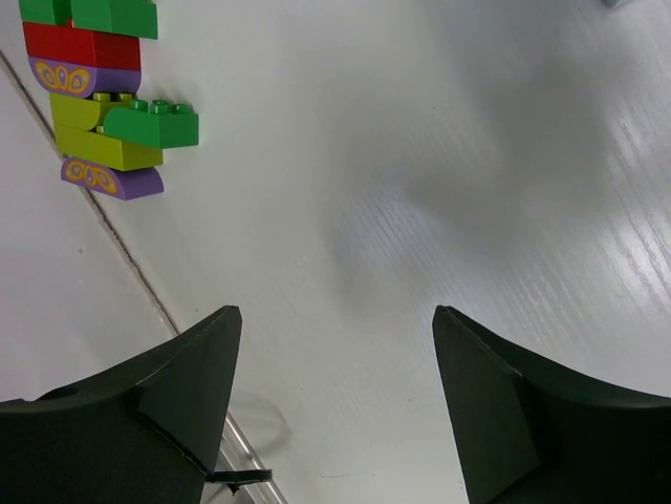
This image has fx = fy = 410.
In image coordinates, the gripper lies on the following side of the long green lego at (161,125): right.
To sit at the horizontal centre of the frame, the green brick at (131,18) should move right.
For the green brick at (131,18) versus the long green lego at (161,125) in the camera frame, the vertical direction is up.
